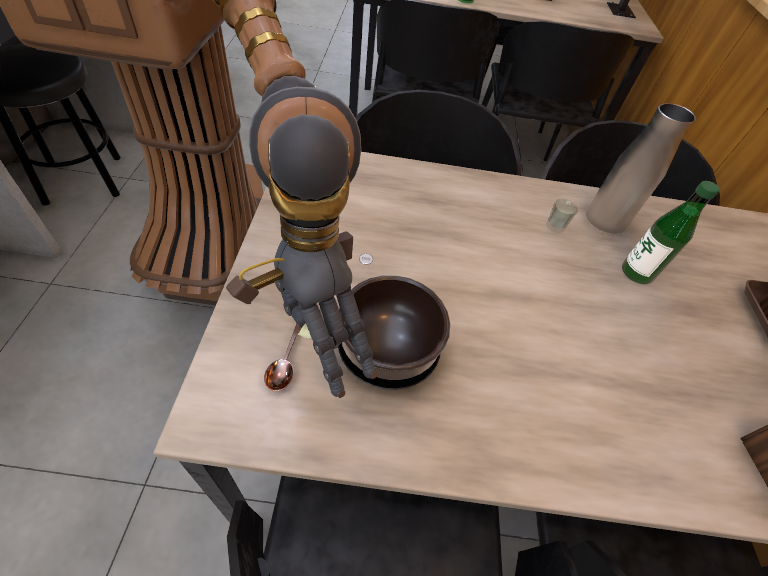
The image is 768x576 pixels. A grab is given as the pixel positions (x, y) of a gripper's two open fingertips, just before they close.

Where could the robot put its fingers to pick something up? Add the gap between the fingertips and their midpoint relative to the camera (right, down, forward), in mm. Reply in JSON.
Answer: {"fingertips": [[680, 192], [709, 212]], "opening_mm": 54, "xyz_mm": [508, -139, 728]}

